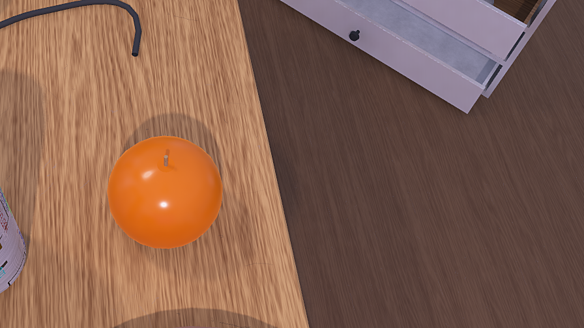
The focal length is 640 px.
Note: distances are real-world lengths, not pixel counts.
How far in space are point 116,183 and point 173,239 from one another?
0.053 metres

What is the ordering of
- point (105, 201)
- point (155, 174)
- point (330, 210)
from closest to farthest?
point (155, 174)
point (105, 201)
point (330, 210)

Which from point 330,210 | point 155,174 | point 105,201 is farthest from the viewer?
point 330,210

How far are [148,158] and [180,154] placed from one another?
0.070 ft

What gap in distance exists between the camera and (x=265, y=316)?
0.454m

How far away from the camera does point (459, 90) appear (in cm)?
162.3

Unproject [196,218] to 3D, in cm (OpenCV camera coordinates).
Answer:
(-6.4, 3.6, 42.6)

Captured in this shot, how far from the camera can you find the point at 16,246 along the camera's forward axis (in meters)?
0.416

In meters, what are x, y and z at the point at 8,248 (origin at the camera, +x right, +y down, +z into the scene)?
(-0.179, 0.054, 0.403)

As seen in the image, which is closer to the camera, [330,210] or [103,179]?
[103,179]

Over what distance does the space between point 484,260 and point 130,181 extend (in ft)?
3.920

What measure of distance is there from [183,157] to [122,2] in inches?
8.93

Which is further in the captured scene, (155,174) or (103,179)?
(103,179)

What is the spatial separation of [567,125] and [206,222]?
1524mm

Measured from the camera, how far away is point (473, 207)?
1531 millimetres

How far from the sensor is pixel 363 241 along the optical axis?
1.431 metres

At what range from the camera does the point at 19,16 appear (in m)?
0.554

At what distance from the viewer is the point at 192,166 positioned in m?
0.427

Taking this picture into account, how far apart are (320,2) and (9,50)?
4.058 ft

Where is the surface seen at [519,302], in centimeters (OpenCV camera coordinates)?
(50.8, 30.9, 141.7)

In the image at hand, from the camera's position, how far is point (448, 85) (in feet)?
5.355

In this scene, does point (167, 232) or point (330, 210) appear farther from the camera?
point (330, 210)

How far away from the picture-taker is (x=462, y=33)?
1.453 m
